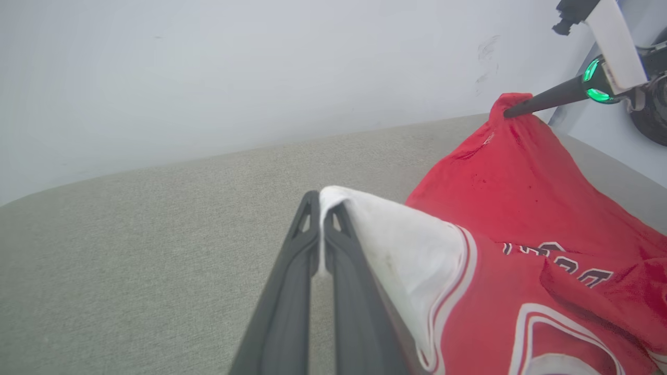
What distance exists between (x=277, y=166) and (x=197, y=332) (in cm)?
24.9

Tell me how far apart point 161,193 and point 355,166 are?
289 mm

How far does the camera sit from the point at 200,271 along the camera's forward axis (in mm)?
263

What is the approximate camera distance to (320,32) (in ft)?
1.817

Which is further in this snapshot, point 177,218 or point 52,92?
point 52,92

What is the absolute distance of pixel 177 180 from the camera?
38.6cm

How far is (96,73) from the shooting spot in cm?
46.3

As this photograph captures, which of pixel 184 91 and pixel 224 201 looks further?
pixel 184 91

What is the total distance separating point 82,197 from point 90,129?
0.247 metres

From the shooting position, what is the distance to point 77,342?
0.207m

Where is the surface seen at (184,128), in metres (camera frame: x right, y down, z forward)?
(-0.338, -0.111, 0.577)

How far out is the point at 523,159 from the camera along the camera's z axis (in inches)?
12.20

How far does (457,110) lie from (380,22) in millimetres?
409

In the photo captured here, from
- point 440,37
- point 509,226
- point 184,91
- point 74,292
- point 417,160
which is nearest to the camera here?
point 74,292

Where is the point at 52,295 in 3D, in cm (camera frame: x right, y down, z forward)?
(-28.1, 11.9, 23.8)

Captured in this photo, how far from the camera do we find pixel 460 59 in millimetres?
716

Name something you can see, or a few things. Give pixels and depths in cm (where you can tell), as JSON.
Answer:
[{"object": "pale wall", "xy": [260, 72], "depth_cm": 56.2}, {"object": "white sleeve", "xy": [396, 244]}]

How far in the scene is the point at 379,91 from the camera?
2.259ft
